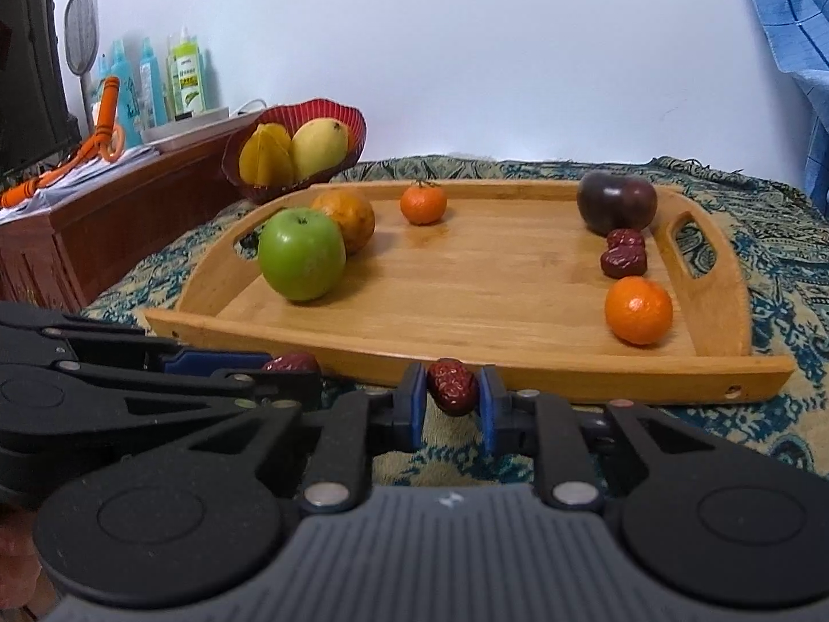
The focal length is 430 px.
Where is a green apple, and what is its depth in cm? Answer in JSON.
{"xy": [300, 243], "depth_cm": 25.1}
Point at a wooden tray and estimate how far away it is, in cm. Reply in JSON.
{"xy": [504, 284], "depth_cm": 27.4}
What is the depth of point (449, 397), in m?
0.126
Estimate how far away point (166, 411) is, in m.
0.089
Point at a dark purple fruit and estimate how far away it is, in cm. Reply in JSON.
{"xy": [612, 202], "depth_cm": 30.1}
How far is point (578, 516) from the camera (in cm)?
5.1
